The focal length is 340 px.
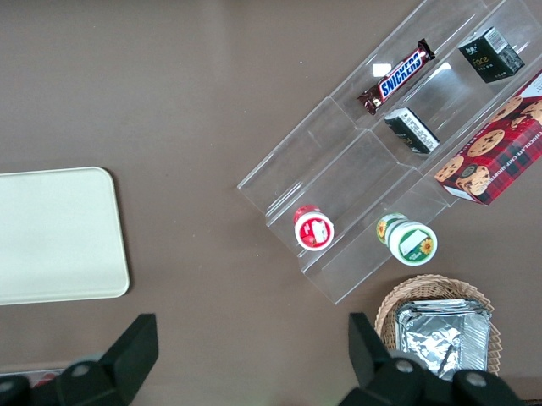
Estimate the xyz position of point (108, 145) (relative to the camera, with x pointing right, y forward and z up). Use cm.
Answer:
(-29.7, 59.9, 9.7)

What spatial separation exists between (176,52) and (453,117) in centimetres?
47.8

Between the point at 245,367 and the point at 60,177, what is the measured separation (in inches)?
19.66

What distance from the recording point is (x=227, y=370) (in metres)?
0.669

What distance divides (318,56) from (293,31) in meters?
0.056

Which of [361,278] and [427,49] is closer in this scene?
[427,49]

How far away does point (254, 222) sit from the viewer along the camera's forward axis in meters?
0.616

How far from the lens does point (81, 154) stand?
1.978 feet

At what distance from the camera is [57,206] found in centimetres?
62.1

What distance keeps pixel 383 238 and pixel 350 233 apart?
0.526 ft

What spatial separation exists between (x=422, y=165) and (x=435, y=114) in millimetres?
91

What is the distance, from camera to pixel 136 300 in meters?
0.651

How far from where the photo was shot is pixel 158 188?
0.610 m

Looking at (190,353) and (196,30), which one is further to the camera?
(190,353)

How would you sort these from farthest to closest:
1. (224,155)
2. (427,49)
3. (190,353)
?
1. (190,353)
2. (224,155)
3. (427,49)

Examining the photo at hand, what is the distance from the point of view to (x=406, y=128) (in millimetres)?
462

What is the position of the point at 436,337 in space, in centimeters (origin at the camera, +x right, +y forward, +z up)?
(27.4, 57.9, -23.4)

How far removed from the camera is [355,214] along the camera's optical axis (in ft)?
1.998

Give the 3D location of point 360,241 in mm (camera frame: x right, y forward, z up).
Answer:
(148, 589, -72)

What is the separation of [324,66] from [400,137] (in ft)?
0.588

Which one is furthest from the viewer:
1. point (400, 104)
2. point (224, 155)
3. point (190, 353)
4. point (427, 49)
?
point (190, 353)

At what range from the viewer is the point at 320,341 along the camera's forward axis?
652mm
